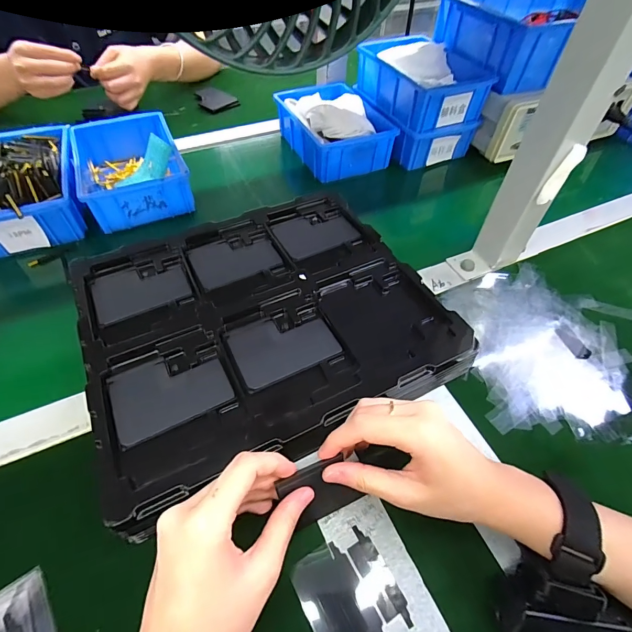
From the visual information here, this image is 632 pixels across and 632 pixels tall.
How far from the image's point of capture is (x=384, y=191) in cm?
64.1

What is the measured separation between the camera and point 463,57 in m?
0.590

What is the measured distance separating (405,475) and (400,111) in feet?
1.789

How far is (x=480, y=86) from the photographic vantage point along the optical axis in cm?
54.7

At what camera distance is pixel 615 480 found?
1.041 ft

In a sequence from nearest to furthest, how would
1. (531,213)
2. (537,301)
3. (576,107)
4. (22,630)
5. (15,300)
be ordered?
(22,630) → (576,107) → (531,213) → (537,301) → (15,300)

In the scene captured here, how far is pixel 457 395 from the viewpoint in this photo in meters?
0.351

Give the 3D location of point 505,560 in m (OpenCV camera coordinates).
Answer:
(0.139, 0.179, 0.269)

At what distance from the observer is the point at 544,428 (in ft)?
1.097

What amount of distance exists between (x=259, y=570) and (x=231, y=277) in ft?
0.888

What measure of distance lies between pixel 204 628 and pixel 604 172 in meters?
0.937

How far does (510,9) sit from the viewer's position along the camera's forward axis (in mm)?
672

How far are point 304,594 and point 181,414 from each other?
0.157 meters

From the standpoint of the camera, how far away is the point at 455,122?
1.888 ft

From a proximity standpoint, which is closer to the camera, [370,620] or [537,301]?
[370,620]

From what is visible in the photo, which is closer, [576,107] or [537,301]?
[576,107]

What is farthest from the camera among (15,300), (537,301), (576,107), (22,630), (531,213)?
(15,300)

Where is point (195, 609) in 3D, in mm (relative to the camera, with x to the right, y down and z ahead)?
(-60, 146, 182)

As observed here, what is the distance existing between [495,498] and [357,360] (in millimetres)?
140

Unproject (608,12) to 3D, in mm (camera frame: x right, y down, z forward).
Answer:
(216, -224, 272)

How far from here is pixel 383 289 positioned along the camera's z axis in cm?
38.2

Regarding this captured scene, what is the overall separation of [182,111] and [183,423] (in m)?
0.683

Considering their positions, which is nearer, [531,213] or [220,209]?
[531,213]
